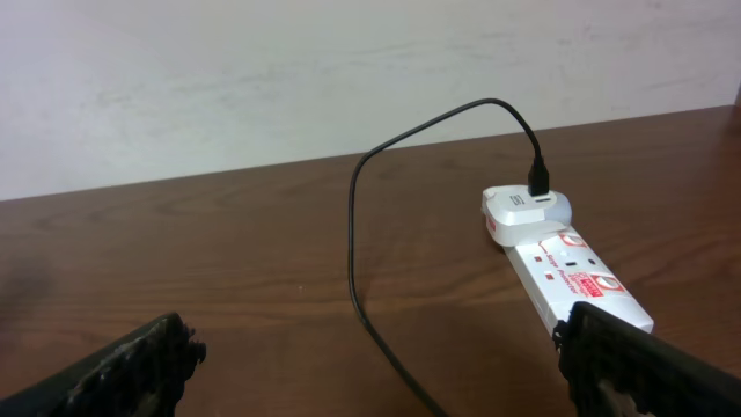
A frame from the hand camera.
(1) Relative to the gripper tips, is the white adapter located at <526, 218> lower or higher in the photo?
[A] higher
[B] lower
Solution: A
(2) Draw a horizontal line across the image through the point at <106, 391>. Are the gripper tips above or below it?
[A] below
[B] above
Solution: B
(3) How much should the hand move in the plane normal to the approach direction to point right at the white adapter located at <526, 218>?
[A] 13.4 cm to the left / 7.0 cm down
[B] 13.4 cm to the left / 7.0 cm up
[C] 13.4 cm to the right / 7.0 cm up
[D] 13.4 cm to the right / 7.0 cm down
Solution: D
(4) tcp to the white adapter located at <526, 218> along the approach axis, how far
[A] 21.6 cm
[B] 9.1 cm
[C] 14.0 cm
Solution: A
